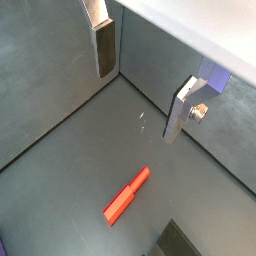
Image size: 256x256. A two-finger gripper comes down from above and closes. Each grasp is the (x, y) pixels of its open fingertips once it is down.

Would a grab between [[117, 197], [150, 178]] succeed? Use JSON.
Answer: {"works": false, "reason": "finger_hits_object"}

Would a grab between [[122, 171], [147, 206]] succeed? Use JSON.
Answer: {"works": true}

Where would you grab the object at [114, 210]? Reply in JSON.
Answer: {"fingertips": [[120, 183], [136, 206]]}

